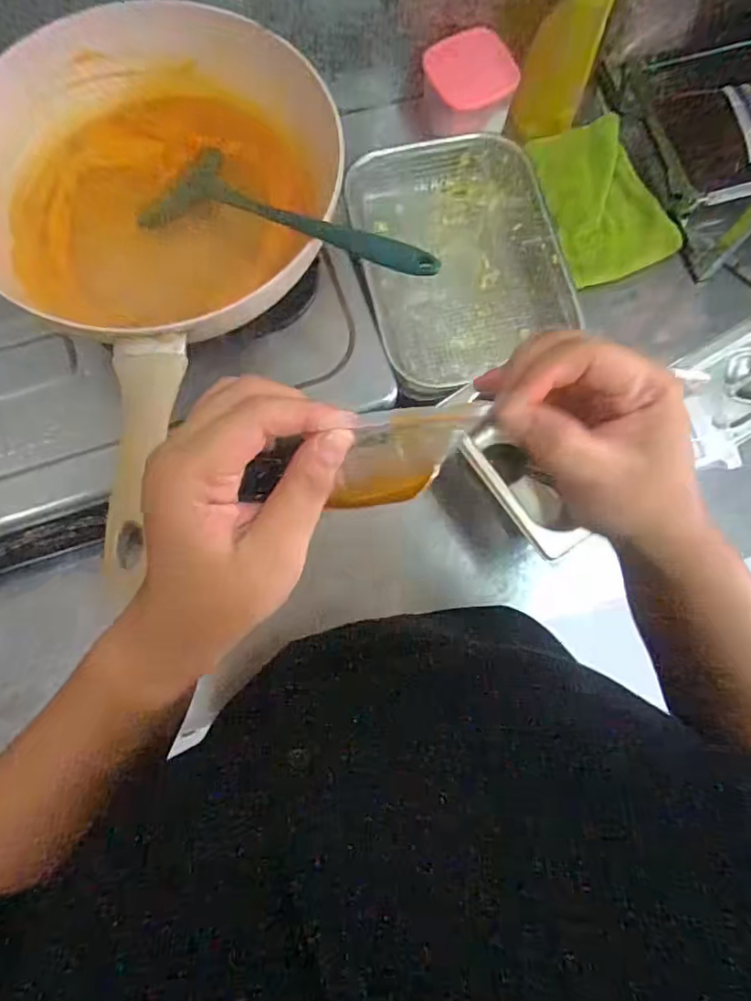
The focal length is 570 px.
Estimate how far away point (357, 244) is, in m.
0.417
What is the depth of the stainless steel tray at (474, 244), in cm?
63.1
